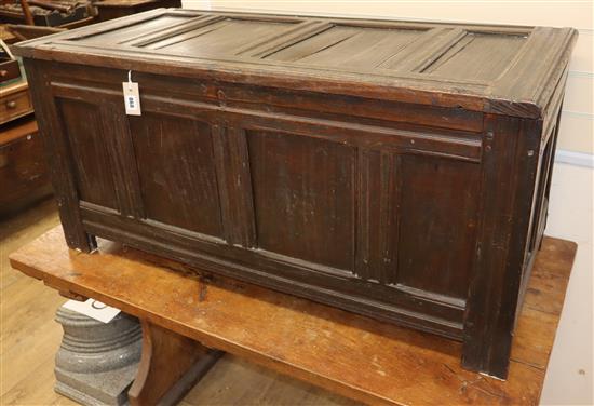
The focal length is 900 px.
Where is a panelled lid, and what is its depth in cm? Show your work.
Location: (333, 56)
Endpoints: (13, 48), (566, 69)
Size in the image = sqrt((566 - 13)^2 + (69 - 48)^2) = 553 px
True size: about 134.4 cm
Distance from the camera = focal length * true size / size in the image = 900 * 134.4 / 553 = 218.7 cm
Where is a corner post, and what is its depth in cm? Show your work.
Location: (501, 242)
Endpoints: (484, 371), (514, 119)
Size in the image = sqrt((514 - 484)^2 + (371 - 119)^2) = 254 px
True size: about 55.1 cm
Distance from the camera = focal length * true size / size in the image = 900 * 55.1 / 254 = 195.2 cm
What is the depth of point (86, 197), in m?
2.59
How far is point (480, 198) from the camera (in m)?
1.95
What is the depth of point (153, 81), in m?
2.24
